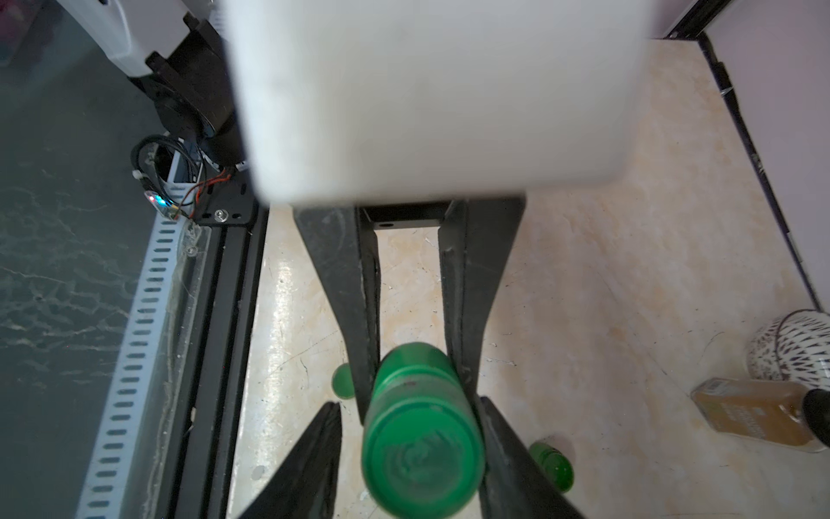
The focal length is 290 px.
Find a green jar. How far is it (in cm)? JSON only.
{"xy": [422, 435], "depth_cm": 7.8}
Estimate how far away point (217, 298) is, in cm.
33.7
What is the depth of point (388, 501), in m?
0.079
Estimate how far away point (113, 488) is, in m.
0.274
